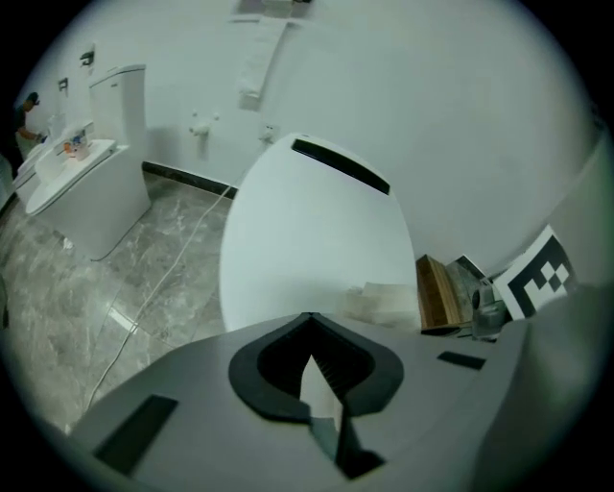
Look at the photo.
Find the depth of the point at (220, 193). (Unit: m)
Approximately 0.781 m.
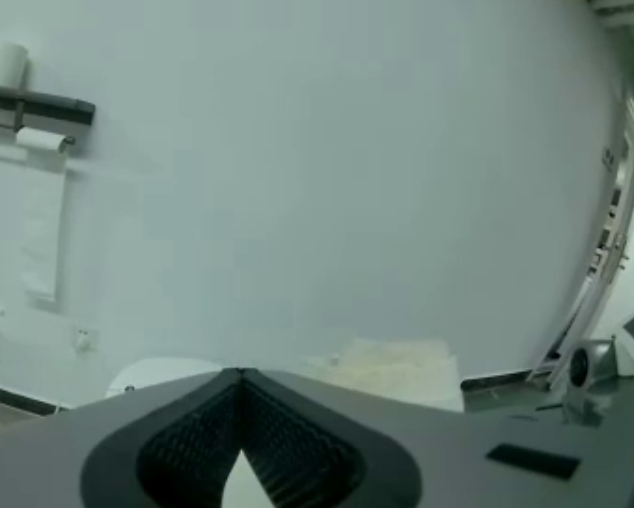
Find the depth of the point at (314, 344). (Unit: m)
Approximately 0.881 m.
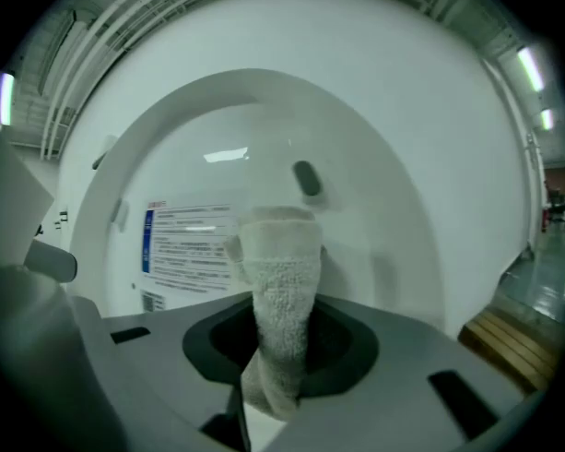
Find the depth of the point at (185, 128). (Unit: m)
Approximately 0.155 m.
